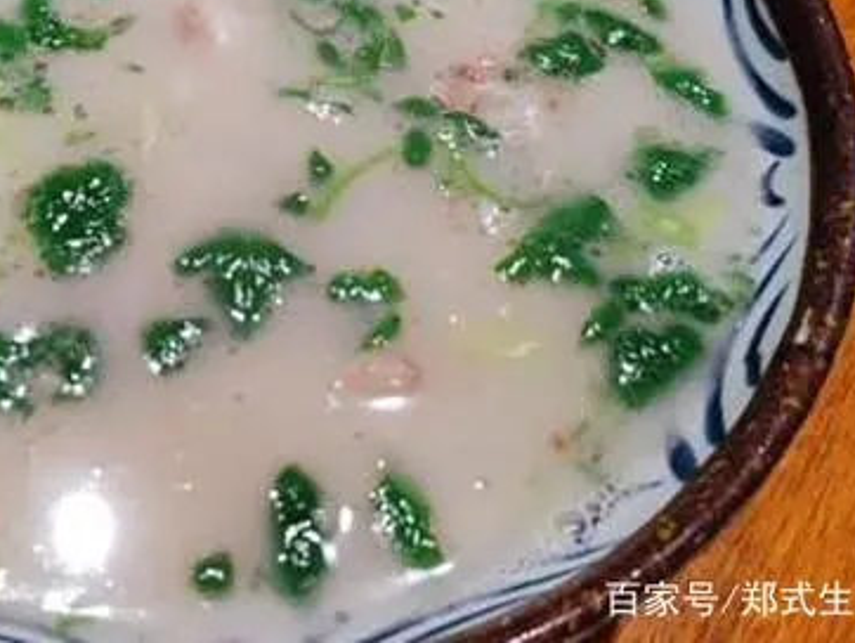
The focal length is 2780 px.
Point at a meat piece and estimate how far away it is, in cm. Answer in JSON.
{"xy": [379, 381], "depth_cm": 46.1}
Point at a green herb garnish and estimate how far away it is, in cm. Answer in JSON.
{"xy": [8, 362], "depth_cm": 46.4}
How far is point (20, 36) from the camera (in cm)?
51.0
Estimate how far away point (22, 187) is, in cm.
48.6
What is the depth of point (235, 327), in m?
0.47
